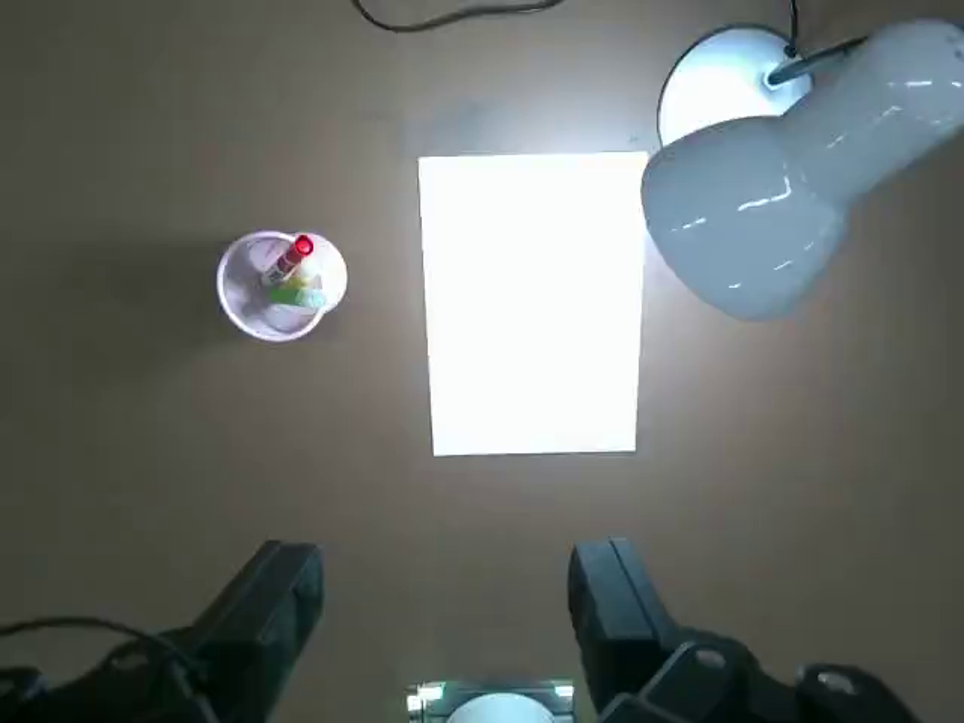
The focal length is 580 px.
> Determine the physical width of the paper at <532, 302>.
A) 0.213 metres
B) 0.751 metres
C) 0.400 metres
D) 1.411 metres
A
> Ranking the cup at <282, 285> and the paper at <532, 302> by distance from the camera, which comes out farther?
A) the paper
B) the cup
A
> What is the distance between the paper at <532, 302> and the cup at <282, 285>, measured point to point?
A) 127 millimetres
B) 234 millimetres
B
